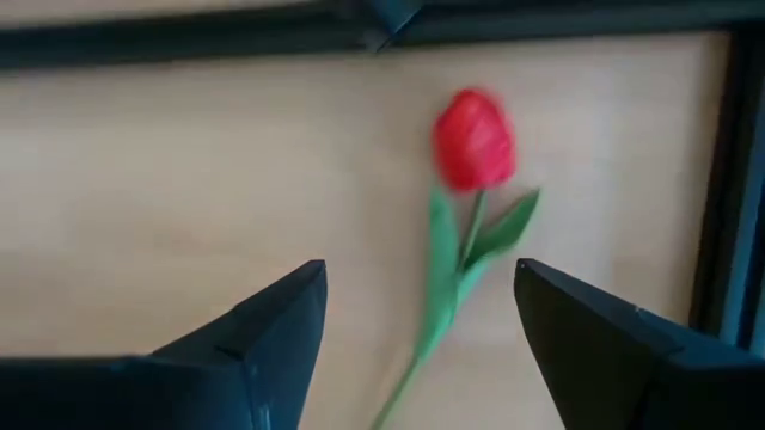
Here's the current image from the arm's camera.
From the viewpoint of this photo, the red tulip at (473, 139) is 19.2cm away.
A grasp on the red tulip at (473, 139) requires a jaw opening of about 4.1cm.
